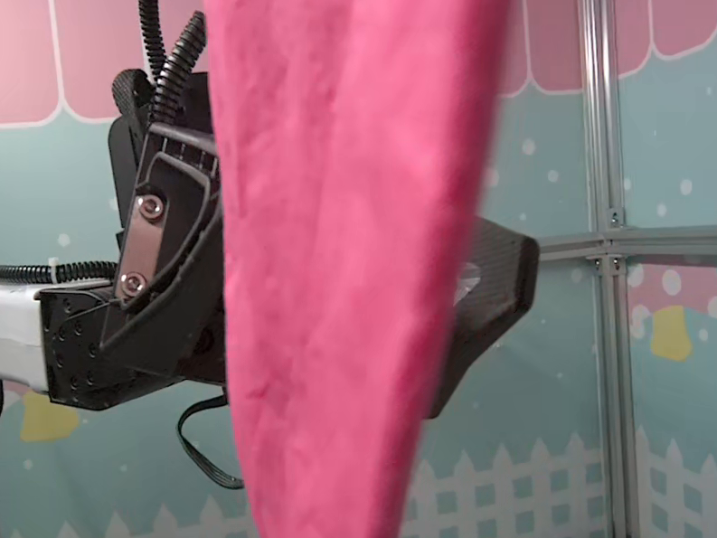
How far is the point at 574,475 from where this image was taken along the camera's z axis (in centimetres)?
92.9

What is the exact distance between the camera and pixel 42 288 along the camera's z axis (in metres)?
0.318

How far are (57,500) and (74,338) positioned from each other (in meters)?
0.556

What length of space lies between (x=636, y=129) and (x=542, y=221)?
0.167 meters

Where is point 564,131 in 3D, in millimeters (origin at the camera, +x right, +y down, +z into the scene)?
(293, -186, 904)

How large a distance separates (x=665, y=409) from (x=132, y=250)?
2.809ft

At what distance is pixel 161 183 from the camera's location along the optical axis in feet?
0.589

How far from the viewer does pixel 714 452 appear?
0.783 m

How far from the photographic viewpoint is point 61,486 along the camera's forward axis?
0.736m

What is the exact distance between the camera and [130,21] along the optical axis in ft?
2.456

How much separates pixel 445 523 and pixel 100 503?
1.559ft

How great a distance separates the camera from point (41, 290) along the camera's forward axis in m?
0.314

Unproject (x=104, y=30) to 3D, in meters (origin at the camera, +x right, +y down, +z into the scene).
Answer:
(-0.318, -0.277, 0.741)

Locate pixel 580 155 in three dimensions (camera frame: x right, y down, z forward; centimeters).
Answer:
(32.0, -15.5, 91.2)

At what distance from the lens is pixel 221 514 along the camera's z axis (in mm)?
790

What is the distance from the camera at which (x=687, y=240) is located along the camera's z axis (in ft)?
2.502

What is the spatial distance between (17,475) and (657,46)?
3.149 ft

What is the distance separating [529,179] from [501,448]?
36.7 cm
